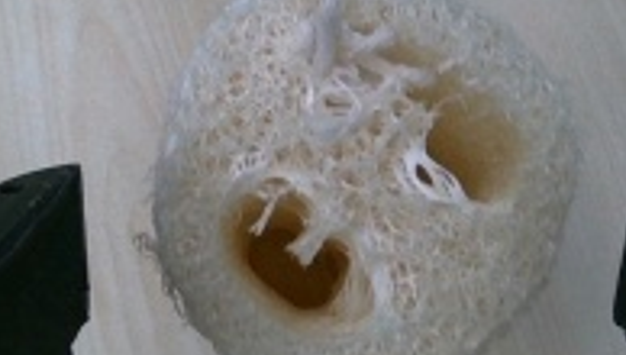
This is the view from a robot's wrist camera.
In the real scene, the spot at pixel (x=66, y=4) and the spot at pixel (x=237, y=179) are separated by 4.5 inches, point to point.
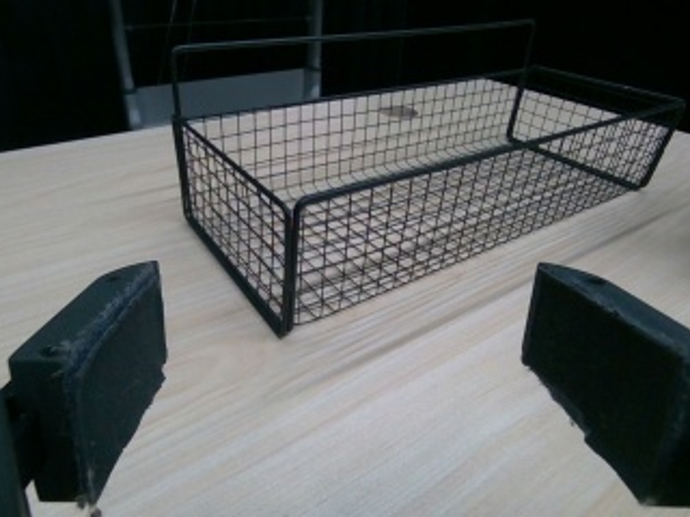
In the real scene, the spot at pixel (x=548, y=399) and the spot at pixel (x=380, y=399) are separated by 3.2 inches, point to point.
